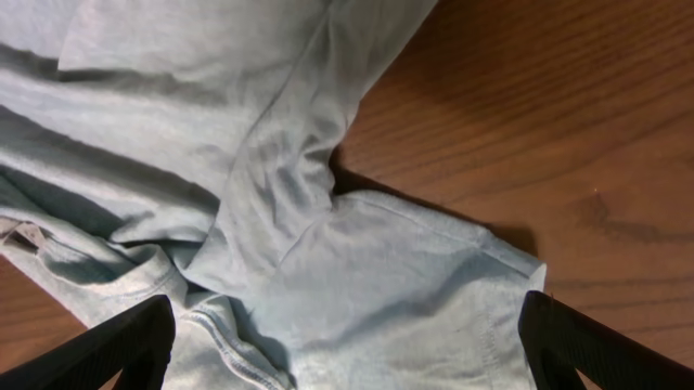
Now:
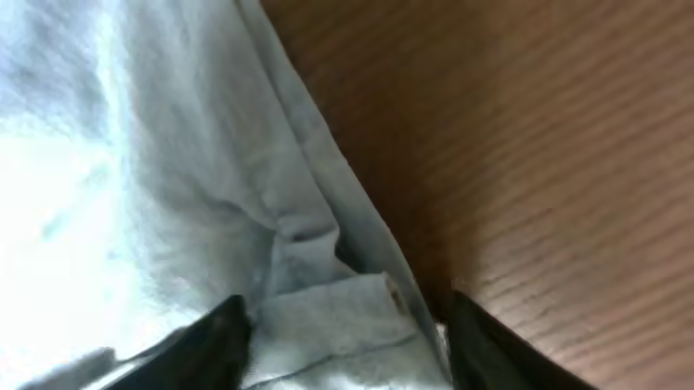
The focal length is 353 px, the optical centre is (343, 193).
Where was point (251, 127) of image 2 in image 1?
out of view
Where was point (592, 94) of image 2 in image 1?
out of view
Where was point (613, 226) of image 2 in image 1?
[518, 28]
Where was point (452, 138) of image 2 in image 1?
out of view
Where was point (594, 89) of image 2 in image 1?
out of view
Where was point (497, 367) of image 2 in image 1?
on the gripper
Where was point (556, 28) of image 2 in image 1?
out of view
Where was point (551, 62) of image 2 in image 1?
out of view
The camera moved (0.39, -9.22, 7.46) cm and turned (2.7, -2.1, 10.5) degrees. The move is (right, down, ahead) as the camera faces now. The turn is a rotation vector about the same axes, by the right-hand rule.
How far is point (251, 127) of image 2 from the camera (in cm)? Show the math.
Same point in image 1: out of view, so can't triangulate
Depth ≈ 8.9 cm
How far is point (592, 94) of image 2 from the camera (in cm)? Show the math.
Same point in image 1: out of view, so can't triangulate
Depth ≈ 8.3 cm
